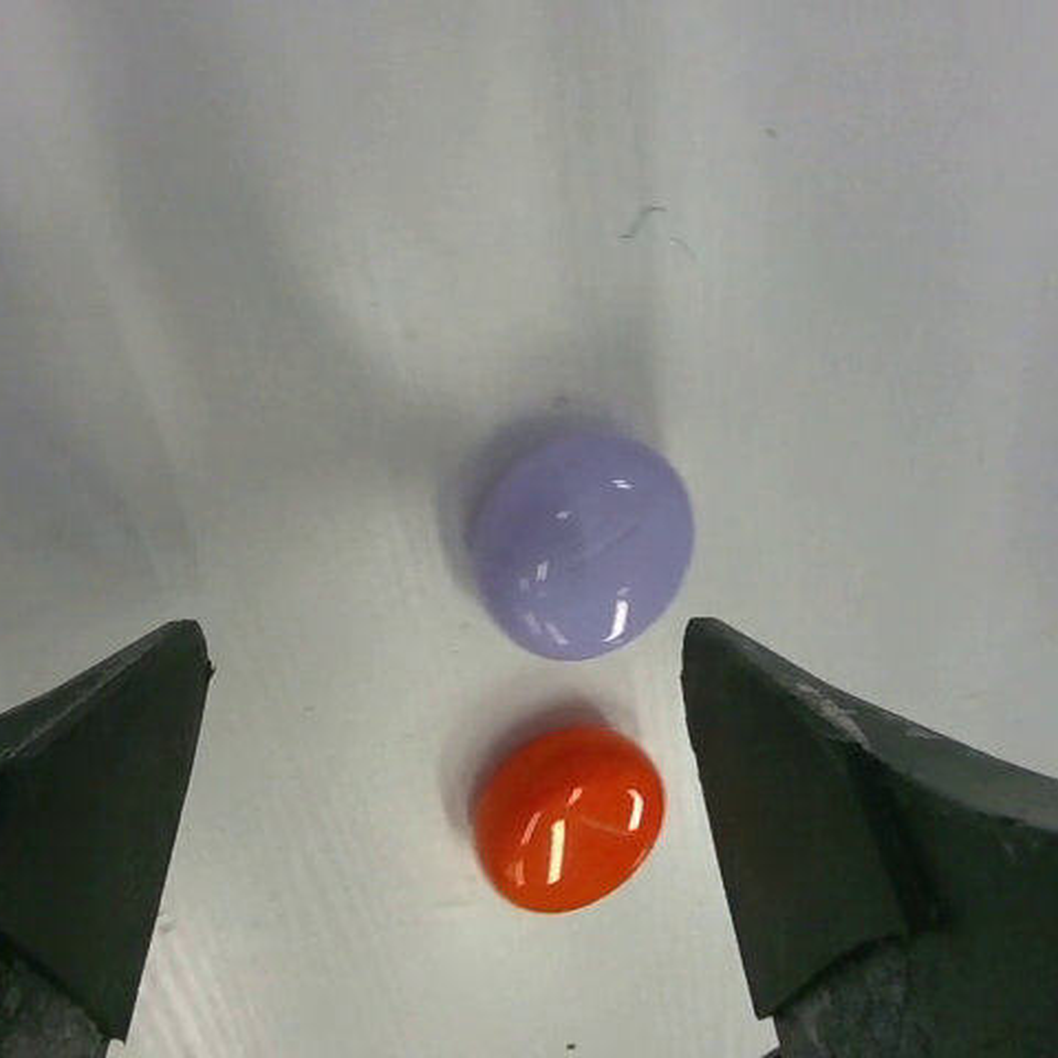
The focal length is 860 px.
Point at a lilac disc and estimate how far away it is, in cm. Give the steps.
Location: (585, 534)
Opposite edges: (490, 607), (680, 480)
Apparent span = sqrt((680 - 490)^2 + (607 - 480)^2) = 229 px
Actual span: about 4.9 cm
Distance from the camera = focal length * actual span / apparent span = 860 * 4.9 / 229 = 18.4 cm
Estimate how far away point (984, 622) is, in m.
0.264
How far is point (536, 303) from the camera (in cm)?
16.5
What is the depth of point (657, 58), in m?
0.156
